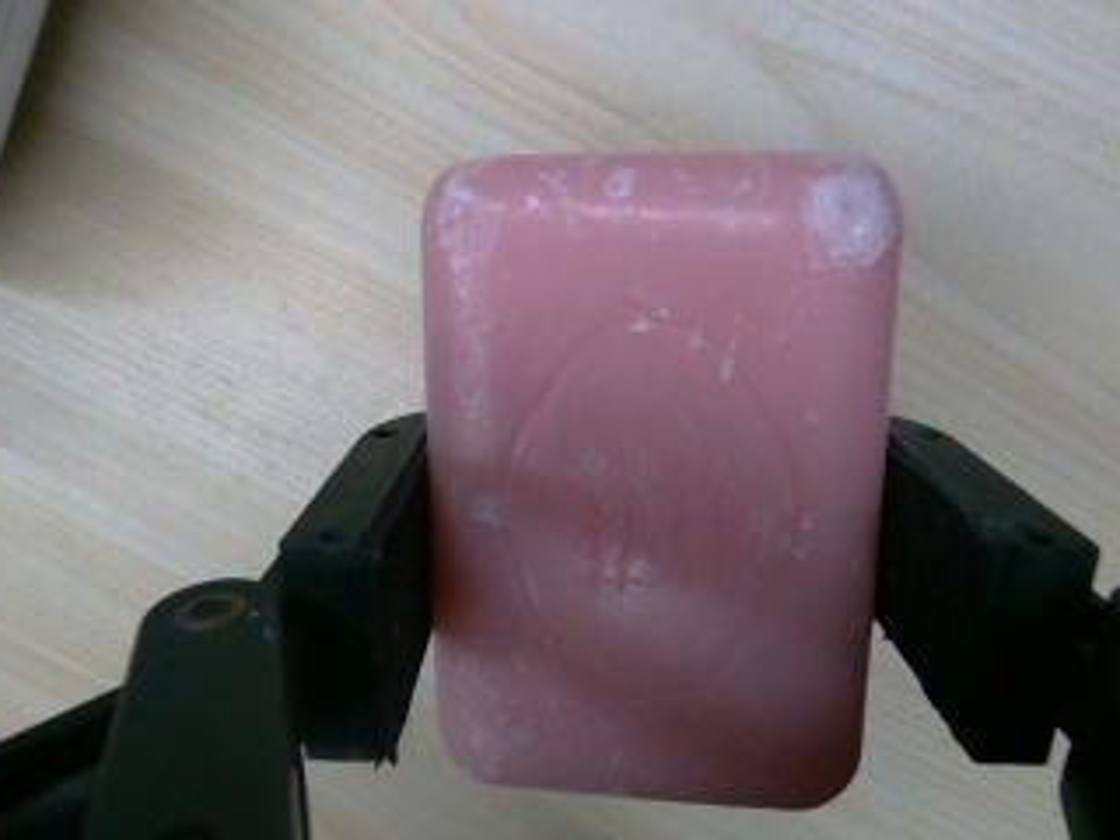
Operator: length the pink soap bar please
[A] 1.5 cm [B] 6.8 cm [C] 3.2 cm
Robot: B
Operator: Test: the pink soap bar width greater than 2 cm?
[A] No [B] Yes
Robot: B
